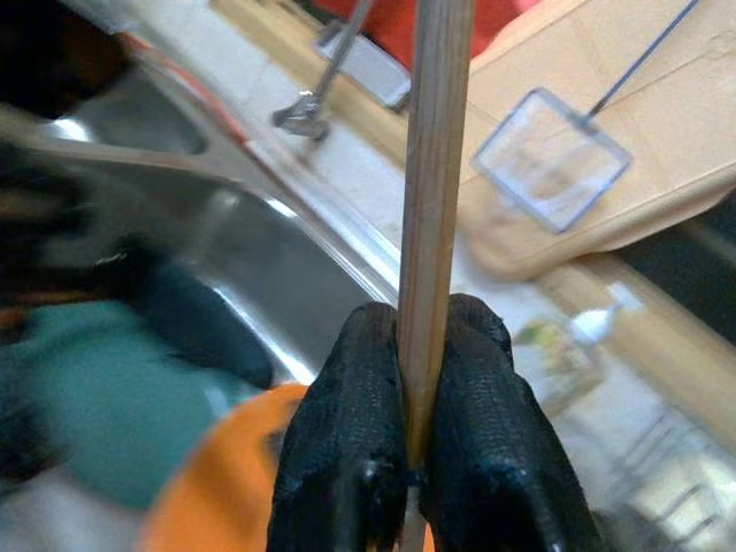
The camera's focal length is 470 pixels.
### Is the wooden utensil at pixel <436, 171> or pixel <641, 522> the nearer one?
It looks like the wooden utensil at pixel <436, 171> is nearer.

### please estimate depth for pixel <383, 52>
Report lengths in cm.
Around 65.8 cm.

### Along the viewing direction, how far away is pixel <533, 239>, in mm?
532 mm from the camera.

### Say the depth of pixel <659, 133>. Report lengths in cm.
47.6 cm or so.

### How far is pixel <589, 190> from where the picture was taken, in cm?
Around 47.7 cm.

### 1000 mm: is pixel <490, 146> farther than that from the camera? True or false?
false

